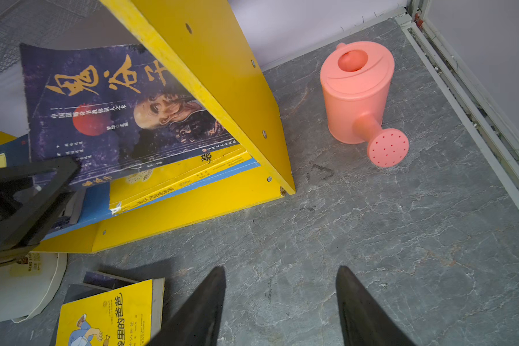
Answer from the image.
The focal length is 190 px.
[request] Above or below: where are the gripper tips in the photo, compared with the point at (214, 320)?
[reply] In the photo, the gripper tips are above the point at (214, 320).
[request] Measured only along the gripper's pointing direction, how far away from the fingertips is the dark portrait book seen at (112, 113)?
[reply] 16.0 cm more.
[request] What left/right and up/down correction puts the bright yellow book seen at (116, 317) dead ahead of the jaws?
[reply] It needs 27.2 cm left and 27.1 cm down.
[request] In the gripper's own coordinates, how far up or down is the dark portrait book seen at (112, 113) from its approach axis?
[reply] The gripper's vertical error to the dark portrait book seen at (112, 113), expressed in its own frame, is 3.9 cm up.
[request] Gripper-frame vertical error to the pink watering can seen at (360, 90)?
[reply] The up/down move of the end effector in its own frame that lines it up with the pink watering can seen at (360, 90) is 5.7 cm up.
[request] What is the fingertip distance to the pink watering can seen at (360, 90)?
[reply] About 23.6 cm from the pink watering can seen at (360, 90).
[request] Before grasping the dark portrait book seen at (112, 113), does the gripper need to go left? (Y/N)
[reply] Y
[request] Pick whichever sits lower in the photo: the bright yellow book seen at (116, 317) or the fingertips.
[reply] In the photo, the bright yellow book seen at (116, 317) appears lower than the fingertips.
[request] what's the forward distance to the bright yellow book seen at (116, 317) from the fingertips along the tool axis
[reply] 12.5 cm in the pointing direction.
